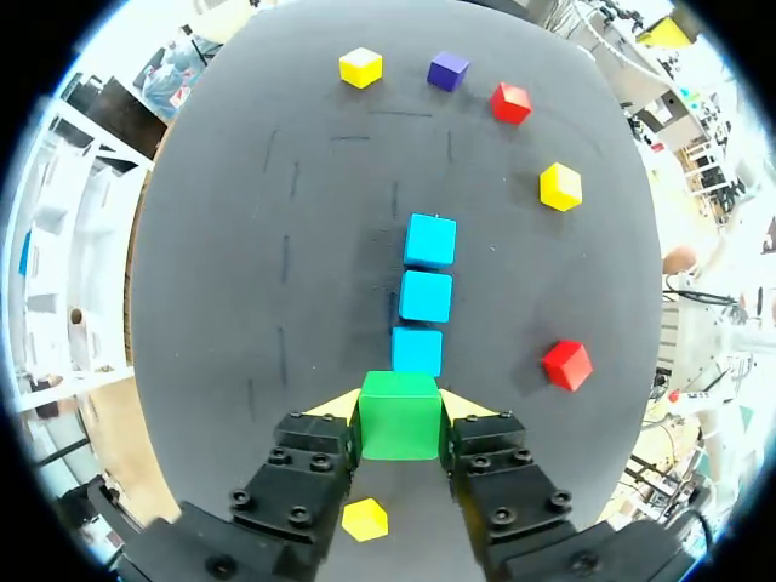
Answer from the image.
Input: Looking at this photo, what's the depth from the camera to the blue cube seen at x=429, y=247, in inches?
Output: 6.3 in
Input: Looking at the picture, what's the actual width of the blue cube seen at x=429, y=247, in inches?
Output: 1.2 in
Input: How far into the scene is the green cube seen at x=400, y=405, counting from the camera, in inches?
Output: 3.6 in
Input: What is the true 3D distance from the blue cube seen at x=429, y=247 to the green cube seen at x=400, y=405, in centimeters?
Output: 10.2 cm
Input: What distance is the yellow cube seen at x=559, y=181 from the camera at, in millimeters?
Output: 169 mm
